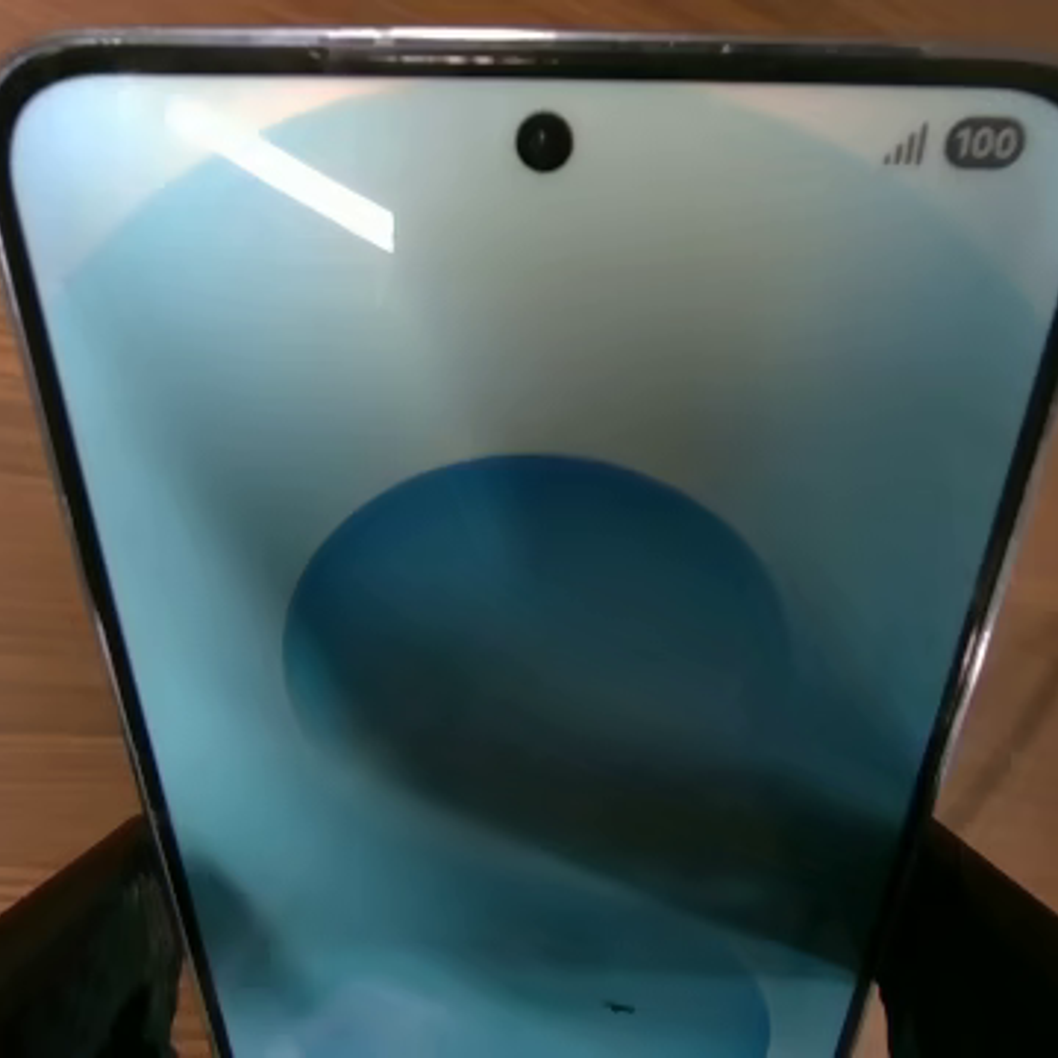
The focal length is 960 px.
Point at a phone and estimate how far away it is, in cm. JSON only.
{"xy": [551, 327], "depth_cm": 6.6}
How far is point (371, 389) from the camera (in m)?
0.067
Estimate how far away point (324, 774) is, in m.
0.082
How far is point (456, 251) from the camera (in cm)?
6.3
